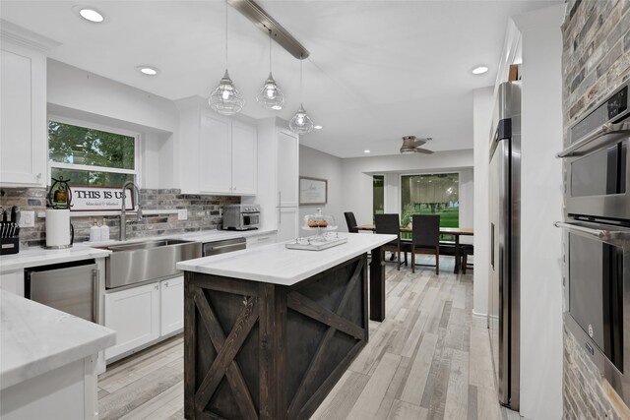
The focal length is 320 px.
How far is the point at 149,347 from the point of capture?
280 cm

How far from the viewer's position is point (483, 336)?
9.84 ft

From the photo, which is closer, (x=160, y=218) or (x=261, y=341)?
(x=261, y=341)

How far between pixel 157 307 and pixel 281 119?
2855 millimetres

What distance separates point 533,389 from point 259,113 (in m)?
3.88

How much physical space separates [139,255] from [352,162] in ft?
20.0

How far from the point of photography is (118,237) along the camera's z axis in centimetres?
320

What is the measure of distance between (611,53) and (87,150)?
12.6ft

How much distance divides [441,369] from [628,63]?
216 centimetres

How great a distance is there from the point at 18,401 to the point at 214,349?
47.6 inches

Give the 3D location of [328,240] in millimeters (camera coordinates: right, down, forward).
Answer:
(105, 240, 2520)

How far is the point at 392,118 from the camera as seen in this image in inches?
174

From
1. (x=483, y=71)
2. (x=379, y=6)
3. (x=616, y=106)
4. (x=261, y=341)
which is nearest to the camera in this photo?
(x=616, y=106)

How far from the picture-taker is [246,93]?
341cm

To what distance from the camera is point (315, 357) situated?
6.45ft

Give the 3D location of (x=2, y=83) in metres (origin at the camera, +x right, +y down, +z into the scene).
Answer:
(-2.08, -0.84, 2.13)

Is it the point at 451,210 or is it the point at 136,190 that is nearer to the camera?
the point at 136,190

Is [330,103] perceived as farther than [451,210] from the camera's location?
No

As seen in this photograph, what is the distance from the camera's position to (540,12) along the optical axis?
1749 millimetres

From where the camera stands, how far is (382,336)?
2996 millimetres

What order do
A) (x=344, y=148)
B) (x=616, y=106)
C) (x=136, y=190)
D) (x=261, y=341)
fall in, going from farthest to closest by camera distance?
1. (x=344, y=148)
2. (x=136, y=190)
3. (x=261, y=341)
4. (x=616, y=106)

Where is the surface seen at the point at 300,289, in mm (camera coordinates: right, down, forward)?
(-83, 463, 1856)

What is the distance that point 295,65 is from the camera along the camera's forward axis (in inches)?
107
